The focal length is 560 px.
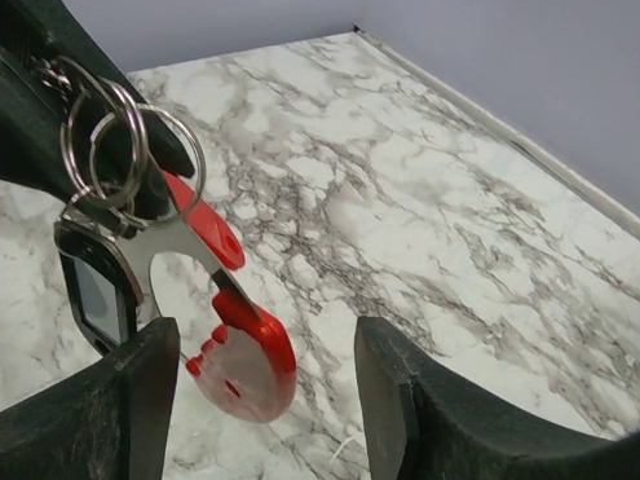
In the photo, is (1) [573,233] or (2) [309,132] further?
(2) [309,132]

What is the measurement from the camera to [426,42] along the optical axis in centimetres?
79.6

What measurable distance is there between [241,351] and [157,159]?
47 millimetres

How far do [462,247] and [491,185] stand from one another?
4.54 inches

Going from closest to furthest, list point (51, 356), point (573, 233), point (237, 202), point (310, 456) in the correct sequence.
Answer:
point (310, 456) → point (51, 356) → point (237, 202) → point (573, 233)

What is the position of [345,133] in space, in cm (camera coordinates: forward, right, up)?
(65.5, 2.9, 12.2)

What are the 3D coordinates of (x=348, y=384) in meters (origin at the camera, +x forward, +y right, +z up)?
(0.413, 0.021, -0.107)

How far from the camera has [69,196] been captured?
4.69 inches

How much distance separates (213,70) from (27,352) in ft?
1.472

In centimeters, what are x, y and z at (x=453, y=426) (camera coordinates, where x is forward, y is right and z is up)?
(7.6, 1.8, -2.5)

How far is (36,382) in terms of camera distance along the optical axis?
37.8 centimetres

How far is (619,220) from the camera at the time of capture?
0.612 m

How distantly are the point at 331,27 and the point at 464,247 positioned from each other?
0.506 metres

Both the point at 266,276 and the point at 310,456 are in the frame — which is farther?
the point at 266,276

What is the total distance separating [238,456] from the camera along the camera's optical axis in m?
0.362

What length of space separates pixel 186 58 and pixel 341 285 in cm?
46.4

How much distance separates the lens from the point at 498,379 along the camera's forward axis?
43.6cm

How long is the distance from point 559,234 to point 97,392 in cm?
56.1

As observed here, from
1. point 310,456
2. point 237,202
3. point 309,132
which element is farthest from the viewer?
point 309,132

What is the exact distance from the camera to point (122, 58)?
725 mm

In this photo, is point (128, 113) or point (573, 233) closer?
point (128, 113)

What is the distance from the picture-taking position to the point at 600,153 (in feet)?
2.087

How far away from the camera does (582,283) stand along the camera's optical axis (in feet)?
1.731
